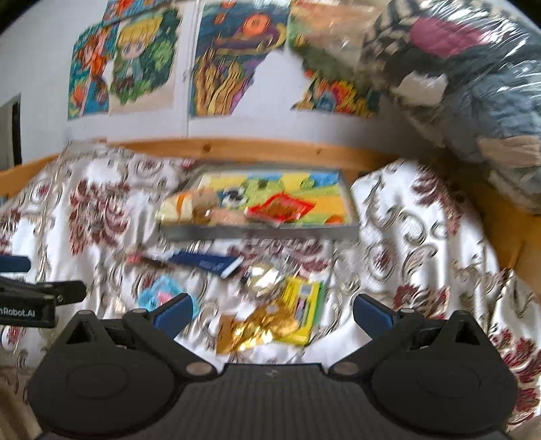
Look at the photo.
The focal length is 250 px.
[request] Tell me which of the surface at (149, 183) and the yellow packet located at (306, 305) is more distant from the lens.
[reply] The surface at (149, 183)
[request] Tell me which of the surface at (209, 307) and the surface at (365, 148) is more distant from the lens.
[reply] The surface at (365, 148)
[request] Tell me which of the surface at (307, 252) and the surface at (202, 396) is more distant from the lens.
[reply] The surface at (307, 252)
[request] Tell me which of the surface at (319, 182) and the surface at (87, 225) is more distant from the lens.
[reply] The surface at (319, 182)
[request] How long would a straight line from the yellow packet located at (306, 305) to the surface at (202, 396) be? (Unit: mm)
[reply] About 293 mm
